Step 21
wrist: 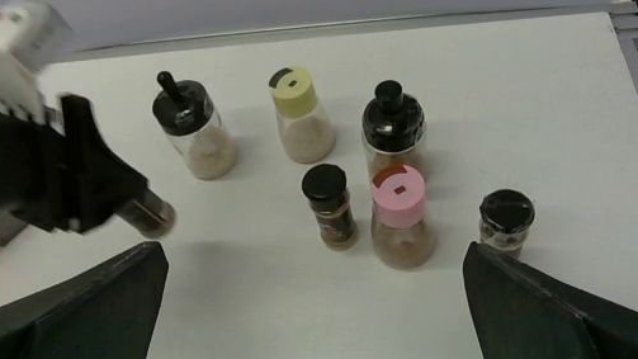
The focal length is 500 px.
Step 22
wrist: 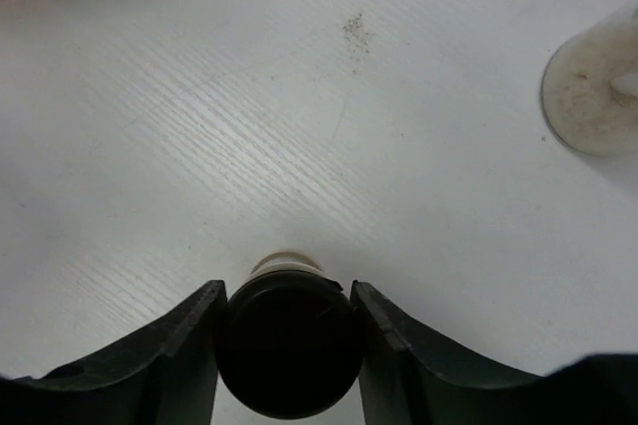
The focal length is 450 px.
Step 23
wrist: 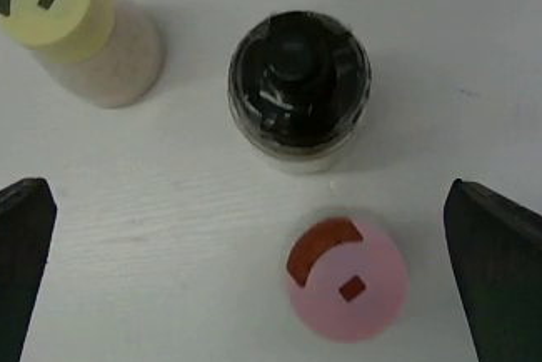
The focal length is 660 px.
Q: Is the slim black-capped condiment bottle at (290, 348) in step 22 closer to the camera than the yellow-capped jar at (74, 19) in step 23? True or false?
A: True.
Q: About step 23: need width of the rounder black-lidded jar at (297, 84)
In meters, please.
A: 0.056 m.
